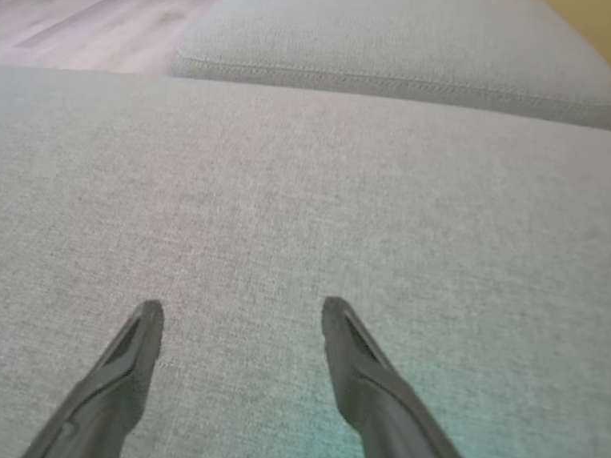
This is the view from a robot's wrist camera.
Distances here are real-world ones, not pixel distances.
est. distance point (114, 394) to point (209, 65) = 46 centimetres
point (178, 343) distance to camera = 12 centimetres
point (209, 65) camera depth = 47 centimetres
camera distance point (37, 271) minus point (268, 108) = -13 centimetres
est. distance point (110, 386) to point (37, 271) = 9 centimetres
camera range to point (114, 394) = 7 centimetres
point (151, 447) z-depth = 10 centimetres
